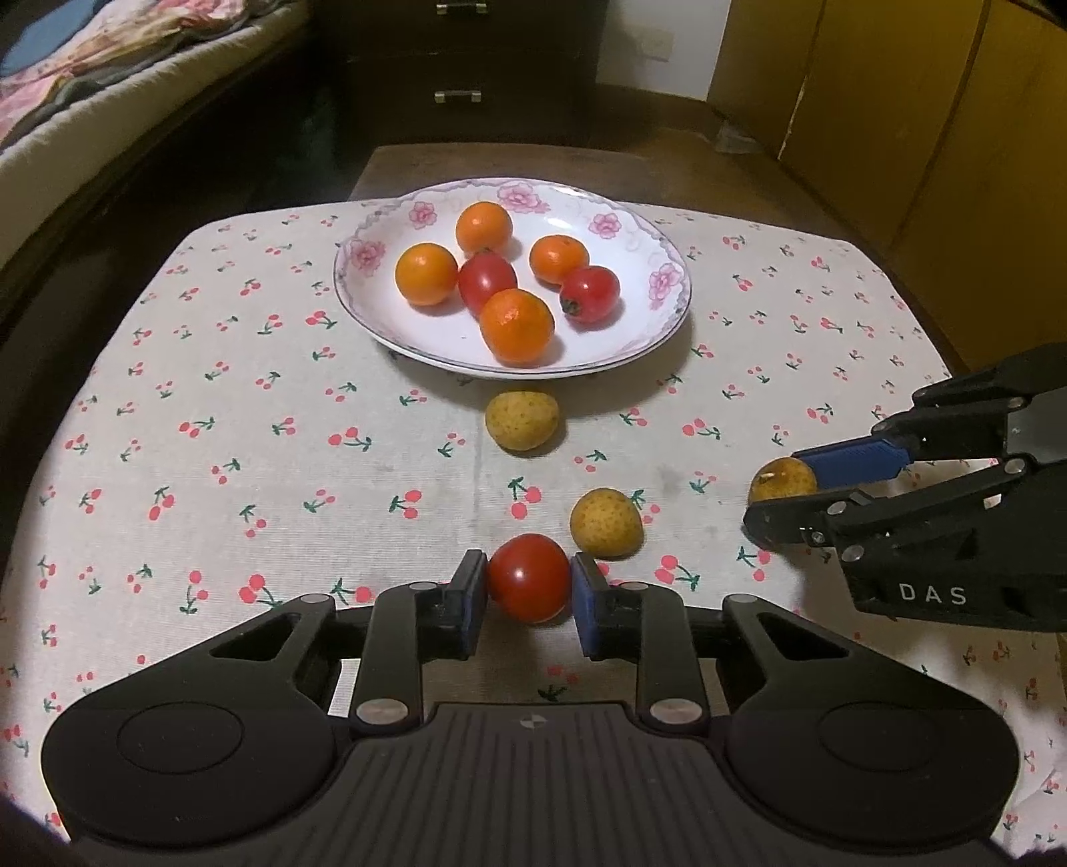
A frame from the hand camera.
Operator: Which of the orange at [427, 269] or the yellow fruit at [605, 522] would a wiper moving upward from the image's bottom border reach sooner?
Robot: the yellow fruit
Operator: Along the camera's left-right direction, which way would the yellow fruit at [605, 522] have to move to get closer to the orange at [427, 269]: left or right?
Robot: left
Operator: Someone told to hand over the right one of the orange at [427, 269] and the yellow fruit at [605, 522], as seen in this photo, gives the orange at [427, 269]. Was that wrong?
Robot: yes
